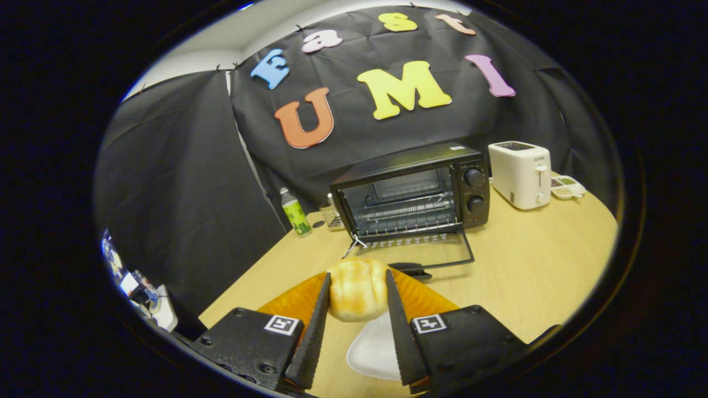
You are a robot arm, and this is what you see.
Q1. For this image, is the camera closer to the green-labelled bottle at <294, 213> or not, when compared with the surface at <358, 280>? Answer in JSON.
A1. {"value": false}

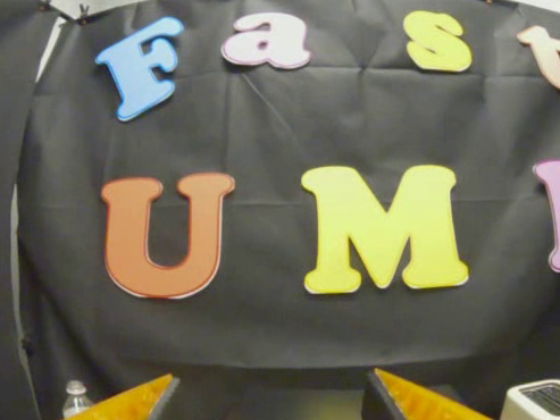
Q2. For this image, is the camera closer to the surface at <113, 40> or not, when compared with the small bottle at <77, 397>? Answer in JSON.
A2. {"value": false}

